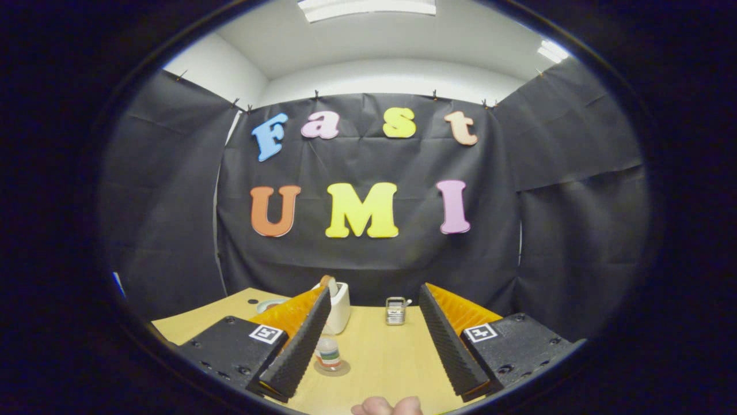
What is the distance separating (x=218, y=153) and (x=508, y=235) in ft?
6.33

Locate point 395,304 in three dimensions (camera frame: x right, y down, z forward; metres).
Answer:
(0.082, 0.379, 0.621)

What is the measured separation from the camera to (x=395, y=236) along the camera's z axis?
851 millimetres

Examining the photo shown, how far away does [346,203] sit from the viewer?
0.90 meters

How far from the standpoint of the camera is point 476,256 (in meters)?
0.81

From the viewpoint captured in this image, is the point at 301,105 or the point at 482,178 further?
the point at 301,105

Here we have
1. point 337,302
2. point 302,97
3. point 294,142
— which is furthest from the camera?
point 302,97

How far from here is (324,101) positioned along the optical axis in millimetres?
1062

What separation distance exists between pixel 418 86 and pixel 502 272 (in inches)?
61.80

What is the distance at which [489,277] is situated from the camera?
2.567 feet

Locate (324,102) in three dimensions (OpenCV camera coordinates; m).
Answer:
(-0.341, -0.889, 1.061)

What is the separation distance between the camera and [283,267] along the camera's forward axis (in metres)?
0.86

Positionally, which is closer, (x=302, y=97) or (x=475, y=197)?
(x=475, y=197)

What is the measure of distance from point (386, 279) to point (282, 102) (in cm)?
159.8

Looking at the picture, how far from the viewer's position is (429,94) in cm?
107.9

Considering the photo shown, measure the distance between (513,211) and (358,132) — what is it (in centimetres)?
101.4

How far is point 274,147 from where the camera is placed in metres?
1.02
